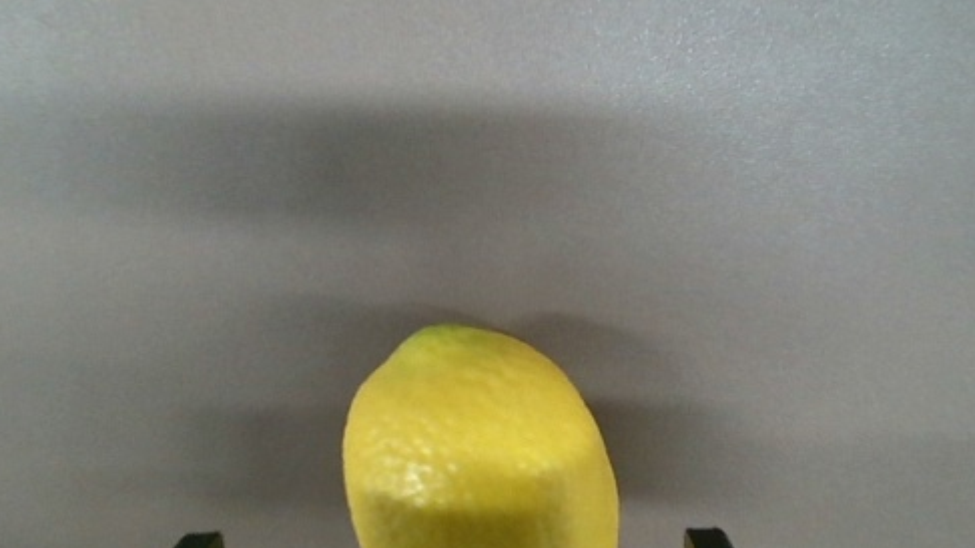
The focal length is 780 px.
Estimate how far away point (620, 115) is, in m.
0.181
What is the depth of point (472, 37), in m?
0.182
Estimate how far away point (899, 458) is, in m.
0.188
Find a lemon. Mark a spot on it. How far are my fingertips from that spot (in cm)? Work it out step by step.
Where the fingertips would meet: pixel (457, 540), depth ≈ 16.4 cm
Lemon: pixel (484, 500), depth ≈ 15.5 cm
Ahead = object depth − fingertip depth = 15.5 − 16.4 = -0.9 cm
Right of the fingertips ≈ 0.6 cm
Down from the fingertips ≈ -1.1 cm
Total distance = √(ahead² + right² + down²) = √((-0.9)² + 0.6² + (-1.1)²) = 1.5 cm
